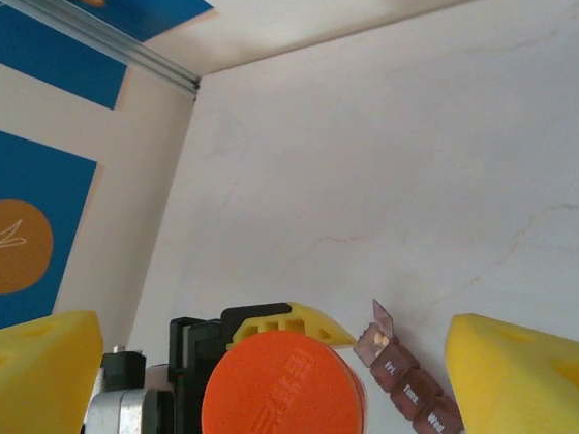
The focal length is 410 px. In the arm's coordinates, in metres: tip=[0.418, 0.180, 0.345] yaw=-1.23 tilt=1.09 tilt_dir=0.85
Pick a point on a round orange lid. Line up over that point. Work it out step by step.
Round orange lid: pixel (280, 382)
Going straight down, the gripper lands at: (565, 357)
Gap right in the picture ≈ -0.027 m
Gap up in the picture ≈ -0.013 m
Picture right, in the arm's axes = (cos(yaw), sin(yaw)) = (cos(-1.23), sin(-1.23)) = (0.334, -0.942)
Picture up, in the arm's axes = (-sin(yaw), cos(yaw)) = (0.942, 0.334)
Move = gap right × picture right + gap up × picture up = -0.027 × (0.334, -0.942) + (-0.013) × (0.942, 0.334) = (-0.021, 0.021) m
Target = tip + move = (0.418, 0.180) + (-0.021, 0.021) = (0.397, 0.201) m
Distance to move = √((-0.021)² + 0.021²) = 0.030 m
Already lined up (within 0.02 m)? 0.030 ≥ 0.02, so no
